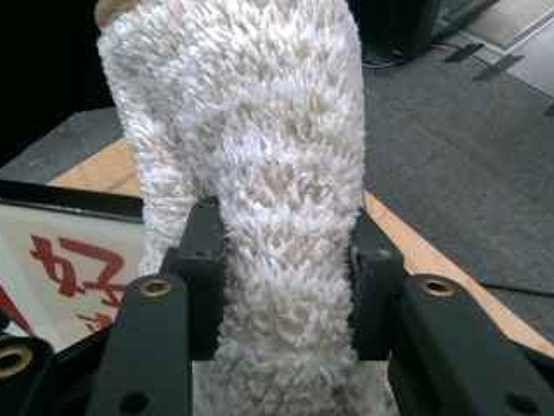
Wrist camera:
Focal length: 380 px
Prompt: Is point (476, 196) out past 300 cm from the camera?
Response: no

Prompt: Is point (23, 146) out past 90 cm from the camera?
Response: yes

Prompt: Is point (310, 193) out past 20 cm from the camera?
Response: no

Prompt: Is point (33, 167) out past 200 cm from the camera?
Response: no

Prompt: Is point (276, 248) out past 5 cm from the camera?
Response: yes

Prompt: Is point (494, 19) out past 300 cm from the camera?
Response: no

